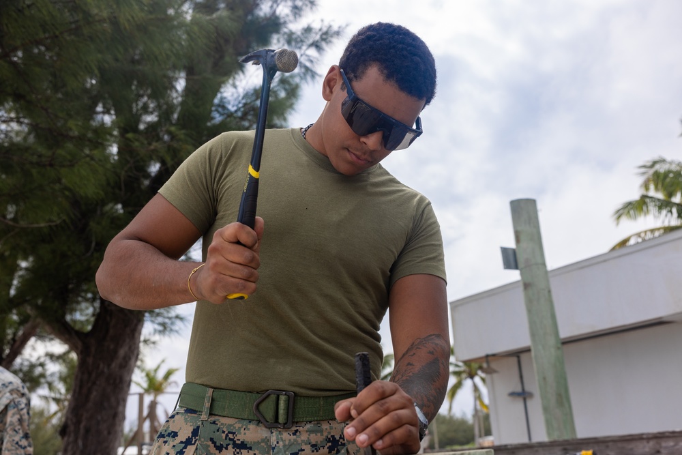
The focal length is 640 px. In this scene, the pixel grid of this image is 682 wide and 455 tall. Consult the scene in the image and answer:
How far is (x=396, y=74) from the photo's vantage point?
175 centimetres

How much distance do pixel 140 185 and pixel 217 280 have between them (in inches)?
247

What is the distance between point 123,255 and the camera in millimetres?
1543

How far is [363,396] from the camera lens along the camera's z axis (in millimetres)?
1150

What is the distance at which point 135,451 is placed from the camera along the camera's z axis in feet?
46.8

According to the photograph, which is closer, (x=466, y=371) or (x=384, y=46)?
(x=384, y=46)

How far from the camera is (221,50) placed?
27.7ft

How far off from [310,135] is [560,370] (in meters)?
5.84

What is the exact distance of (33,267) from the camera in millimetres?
7160

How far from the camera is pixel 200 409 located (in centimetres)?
152

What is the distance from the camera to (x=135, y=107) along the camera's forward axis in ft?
22.7

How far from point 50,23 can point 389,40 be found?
3.92 m

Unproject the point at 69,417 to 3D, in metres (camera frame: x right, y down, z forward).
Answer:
(-3.20, 2.24, 7.53)

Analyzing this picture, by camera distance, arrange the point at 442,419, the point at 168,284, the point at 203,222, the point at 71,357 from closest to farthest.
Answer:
1. the point at 168,284
2. the point at 203,222
3. the point at 71,357
4. the point at 442,419

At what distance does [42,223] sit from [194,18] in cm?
249

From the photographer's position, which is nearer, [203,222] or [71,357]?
[203,222]

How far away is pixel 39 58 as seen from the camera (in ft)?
16.3

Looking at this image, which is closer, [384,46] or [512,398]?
[384,46]

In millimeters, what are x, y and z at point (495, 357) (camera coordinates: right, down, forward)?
(3435, 2882, 14188)

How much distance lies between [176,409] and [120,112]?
5658mm

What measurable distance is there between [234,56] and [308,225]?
7302 mm

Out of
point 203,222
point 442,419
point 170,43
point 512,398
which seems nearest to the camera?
point 203,222

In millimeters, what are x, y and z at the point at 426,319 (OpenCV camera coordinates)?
(230, 248, 1718)
